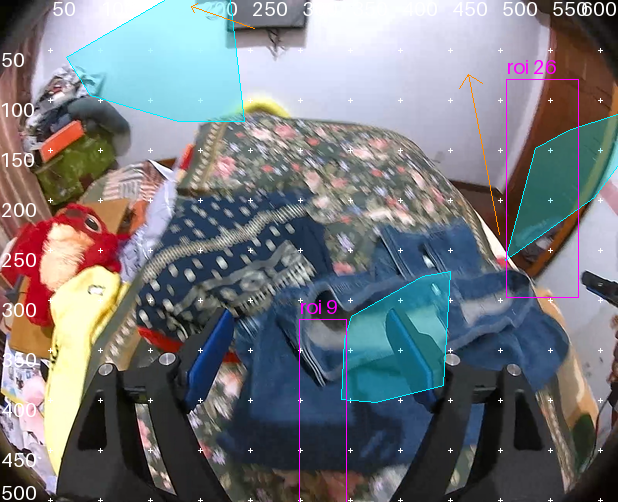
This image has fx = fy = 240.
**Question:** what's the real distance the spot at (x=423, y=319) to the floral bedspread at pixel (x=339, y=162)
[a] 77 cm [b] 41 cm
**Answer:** [b]

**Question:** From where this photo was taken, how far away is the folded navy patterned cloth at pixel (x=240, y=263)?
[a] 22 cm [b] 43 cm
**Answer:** [a]

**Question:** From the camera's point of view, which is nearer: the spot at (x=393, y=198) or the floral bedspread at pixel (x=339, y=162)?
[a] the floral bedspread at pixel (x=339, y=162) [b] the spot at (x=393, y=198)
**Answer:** [b]

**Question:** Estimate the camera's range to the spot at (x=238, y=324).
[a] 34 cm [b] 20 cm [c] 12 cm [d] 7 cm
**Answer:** [b]

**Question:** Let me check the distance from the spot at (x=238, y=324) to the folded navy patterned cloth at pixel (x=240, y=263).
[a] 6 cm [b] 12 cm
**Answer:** [a]

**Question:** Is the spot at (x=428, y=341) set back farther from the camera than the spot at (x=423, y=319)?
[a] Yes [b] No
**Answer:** [b]

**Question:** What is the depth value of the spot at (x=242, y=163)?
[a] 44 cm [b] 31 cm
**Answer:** [a]

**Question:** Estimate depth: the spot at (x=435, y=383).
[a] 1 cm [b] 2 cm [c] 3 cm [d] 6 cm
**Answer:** [d]

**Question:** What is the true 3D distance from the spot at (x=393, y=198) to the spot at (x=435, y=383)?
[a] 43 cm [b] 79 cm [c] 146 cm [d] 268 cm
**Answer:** [a]

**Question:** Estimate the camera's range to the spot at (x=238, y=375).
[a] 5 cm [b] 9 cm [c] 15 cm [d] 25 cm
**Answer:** [d]

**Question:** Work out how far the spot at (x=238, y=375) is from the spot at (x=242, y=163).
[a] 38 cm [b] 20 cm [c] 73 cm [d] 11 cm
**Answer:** [a]

